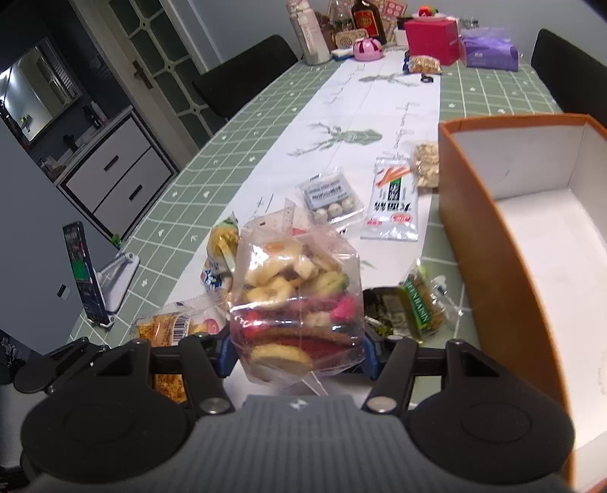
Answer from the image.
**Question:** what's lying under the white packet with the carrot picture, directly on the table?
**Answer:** a white table runner

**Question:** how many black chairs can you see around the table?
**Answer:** two

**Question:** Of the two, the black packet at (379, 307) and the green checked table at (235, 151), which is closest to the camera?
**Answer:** The black packet.

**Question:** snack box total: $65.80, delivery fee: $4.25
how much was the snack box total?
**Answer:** $65.80

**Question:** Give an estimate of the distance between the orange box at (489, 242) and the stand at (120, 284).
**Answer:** 50 cm.

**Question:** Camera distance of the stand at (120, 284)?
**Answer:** 41 cm.

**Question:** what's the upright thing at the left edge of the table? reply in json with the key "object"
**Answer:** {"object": "phone"}

